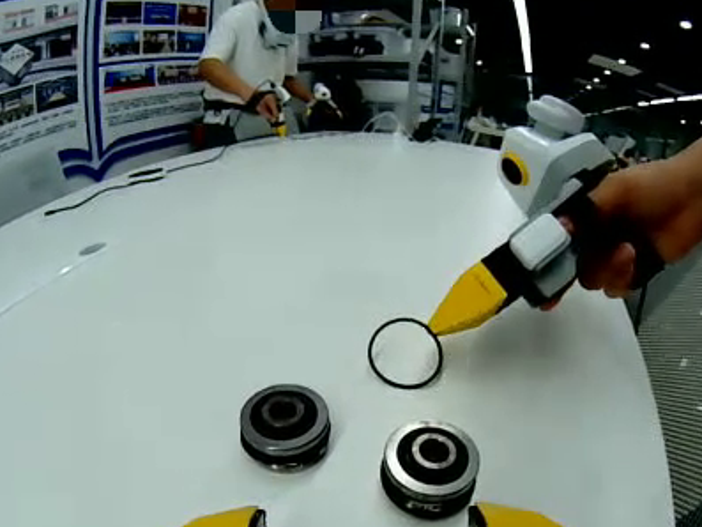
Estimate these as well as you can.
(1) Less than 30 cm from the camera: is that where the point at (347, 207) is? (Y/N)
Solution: N
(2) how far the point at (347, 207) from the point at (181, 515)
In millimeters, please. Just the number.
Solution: 440
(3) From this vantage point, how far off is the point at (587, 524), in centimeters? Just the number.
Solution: 11.2
